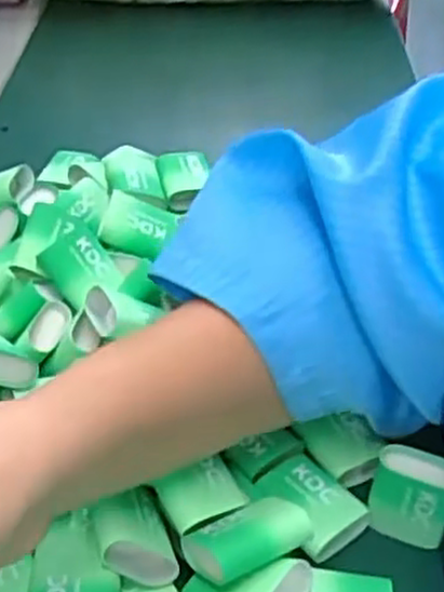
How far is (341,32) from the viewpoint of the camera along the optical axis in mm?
823

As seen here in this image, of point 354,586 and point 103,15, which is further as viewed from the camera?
point 103,15

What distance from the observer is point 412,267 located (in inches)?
12.02

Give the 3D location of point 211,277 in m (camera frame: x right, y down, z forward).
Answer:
(-0.004, -0.007, 0.312)

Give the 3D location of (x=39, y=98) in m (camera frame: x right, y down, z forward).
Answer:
(-0.151, -0.161, 0.666)

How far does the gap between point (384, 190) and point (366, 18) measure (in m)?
0.588

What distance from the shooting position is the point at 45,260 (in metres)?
0.413

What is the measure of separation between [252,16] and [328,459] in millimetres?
573

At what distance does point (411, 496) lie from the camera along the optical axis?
0.328 meters

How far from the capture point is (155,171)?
1.711ft

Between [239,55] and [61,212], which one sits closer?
[61,212]

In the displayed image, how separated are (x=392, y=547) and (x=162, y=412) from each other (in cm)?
13.7

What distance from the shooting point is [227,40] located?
2.594 feet

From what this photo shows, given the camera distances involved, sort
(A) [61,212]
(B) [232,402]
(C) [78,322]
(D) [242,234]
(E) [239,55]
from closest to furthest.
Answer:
1. (B) [232,402]
2. (D) [242,234]
3. (C) [78,322]
4. (A) [61,212]
5. (E) [239,55]

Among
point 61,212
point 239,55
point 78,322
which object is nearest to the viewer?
point 78,322

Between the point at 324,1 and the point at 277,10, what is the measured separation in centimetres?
4.8

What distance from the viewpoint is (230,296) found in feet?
0.998

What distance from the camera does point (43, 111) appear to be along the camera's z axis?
0.665m

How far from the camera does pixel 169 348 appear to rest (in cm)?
28.3

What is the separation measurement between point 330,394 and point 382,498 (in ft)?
0.183

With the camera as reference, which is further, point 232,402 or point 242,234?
point 242,234

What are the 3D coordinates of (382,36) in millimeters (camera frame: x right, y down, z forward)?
(155, -251, 818)
